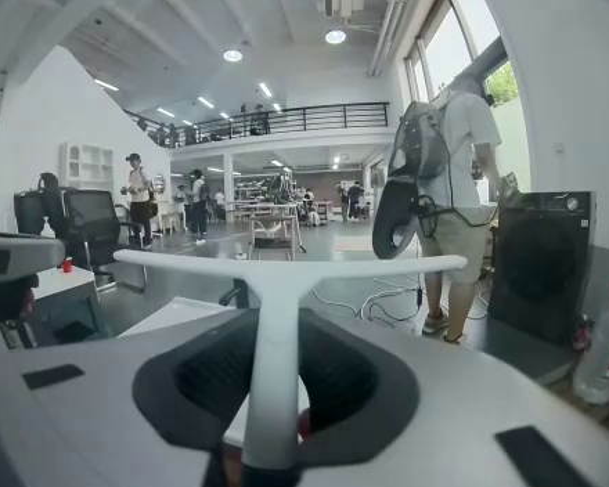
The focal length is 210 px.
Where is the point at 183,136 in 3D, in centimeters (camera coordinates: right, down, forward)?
(-431.8, -374.0, 607.7)

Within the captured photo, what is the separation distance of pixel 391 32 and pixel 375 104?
2.180 metres

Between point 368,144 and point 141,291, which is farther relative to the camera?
point 368,144

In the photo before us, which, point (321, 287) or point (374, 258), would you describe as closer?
point (321, 287)

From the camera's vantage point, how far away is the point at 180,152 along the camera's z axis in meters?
6.054

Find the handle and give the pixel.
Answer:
(278,339)

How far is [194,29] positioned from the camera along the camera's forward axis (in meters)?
3.631

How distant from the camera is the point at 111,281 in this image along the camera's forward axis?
1.753m

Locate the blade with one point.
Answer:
(287, 264)

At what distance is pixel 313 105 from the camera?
18.236 ft

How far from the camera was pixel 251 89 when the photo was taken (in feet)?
19.175

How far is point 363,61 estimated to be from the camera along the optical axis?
4878 mm

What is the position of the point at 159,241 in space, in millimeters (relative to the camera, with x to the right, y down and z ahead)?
(-3060, 46, 3881)

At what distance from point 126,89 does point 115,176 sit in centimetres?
570.7

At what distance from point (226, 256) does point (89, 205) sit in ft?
6.214

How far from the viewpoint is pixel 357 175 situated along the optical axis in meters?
6.426

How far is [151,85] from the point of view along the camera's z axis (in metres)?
5.136

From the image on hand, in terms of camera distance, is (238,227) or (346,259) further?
(238,227)

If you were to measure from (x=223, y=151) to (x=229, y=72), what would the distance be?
2861mm
